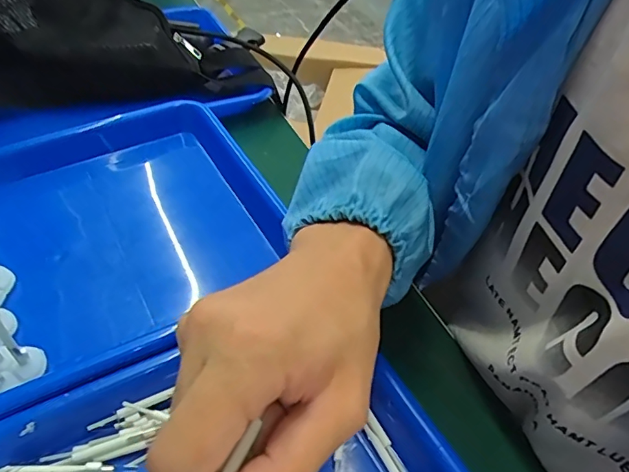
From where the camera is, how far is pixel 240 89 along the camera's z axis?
524mm

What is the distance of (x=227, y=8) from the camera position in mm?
2388

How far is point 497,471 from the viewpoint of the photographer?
0.30 meters

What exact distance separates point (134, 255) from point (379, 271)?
21.5cm

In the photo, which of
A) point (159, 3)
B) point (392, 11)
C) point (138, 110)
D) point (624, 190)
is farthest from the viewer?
point (159, 3)

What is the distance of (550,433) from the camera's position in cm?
25.7

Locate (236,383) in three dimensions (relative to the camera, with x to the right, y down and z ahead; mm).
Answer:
(-26, 48, 157)

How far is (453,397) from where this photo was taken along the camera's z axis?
12.97 inches

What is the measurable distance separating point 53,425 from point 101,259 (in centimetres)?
13.5

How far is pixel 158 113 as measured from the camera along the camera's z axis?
0.46 m

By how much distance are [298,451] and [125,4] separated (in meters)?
0.52

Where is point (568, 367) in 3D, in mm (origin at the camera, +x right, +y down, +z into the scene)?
(113, 59, 223)

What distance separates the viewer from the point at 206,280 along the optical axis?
360 millimetres

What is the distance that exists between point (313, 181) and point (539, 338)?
15.5 centimetres

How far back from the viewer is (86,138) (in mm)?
444

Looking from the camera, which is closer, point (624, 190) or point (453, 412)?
point (624, 190)

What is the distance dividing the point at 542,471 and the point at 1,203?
45.1cm

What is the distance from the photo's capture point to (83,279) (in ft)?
1.16

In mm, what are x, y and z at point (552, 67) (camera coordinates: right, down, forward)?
(98, -69, 209)

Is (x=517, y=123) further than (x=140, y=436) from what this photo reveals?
No

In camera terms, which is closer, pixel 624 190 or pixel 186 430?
pixel 186 430

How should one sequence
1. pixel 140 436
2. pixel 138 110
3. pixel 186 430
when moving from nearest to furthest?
pixel 186 430, pixel 140 436, pixel 138 110

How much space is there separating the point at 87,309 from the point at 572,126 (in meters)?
0.31
